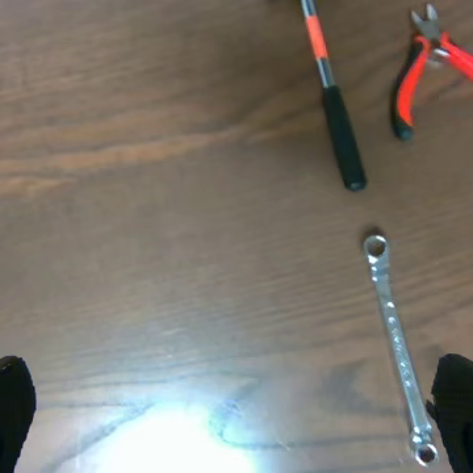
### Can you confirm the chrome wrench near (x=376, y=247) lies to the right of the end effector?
Yes

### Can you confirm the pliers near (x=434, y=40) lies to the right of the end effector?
Yes

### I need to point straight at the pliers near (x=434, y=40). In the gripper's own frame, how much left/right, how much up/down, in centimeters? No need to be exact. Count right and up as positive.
(16, 7)

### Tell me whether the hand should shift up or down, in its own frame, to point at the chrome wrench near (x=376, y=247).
down

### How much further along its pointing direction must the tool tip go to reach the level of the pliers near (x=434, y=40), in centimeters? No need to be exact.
29

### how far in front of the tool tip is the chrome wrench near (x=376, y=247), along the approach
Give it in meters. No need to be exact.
0.22

